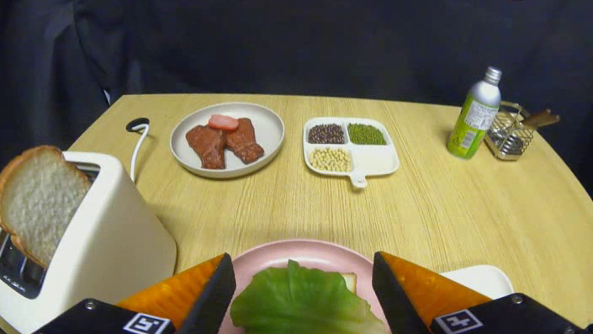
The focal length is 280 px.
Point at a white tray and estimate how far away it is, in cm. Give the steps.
Position in the image: (373, 158)
Opposite edges: (304, 152), (396, 152)
Span in the image = 396 − 304 = 92 px
Actual span ≈ 16.4 cm
Depth = focal length × actual span ÷ span in the image = 280 × 16.4 ÷ 92 = 49.9 cm
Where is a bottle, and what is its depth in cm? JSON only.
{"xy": [482, 101], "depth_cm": 40.3}
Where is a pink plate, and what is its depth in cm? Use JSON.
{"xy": [320, 255], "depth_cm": 28.8}
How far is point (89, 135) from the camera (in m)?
0.475
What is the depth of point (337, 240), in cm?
33.3
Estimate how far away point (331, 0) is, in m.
0.570
